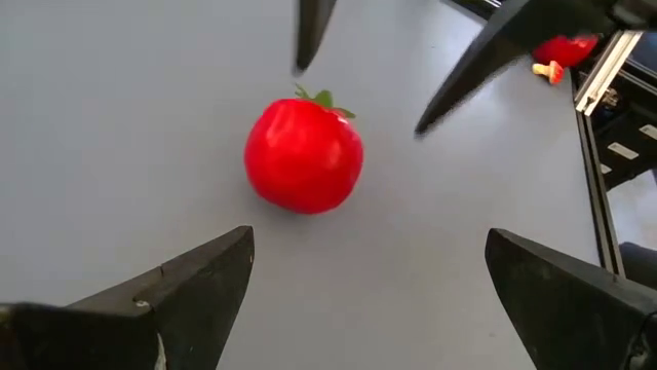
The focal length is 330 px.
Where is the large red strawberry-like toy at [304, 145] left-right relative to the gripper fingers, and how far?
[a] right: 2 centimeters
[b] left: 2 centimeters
b
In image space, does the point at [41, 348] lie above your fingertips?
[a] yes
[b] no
b
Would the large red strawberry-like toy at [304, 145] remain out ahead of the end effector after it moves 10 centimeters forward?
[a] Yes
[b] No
b
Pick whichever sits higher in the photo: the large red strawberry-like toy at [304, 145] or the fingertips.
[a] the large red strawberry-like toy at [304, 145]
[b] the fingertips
a
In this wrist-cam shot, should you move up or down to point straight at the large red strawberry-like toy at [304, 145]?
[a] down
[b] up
b
